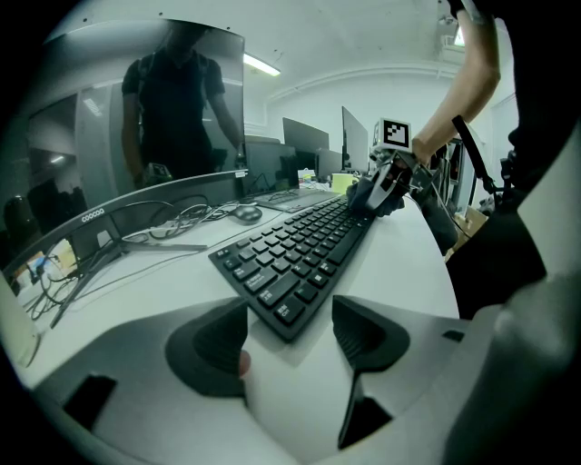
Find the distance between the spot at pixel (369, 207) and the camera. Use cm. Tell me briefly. 26.2 centimetres, roughly.
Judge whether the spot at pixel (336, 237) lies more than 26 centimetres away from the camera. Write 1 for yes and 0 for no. 0
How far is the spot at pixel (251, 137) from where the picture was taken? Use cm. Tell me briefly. 44.3 centimetres.
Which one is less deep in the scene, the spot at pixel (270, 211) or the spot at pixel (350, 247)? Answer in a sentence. It looks like the spot at pixel (350, 247) is nearer.
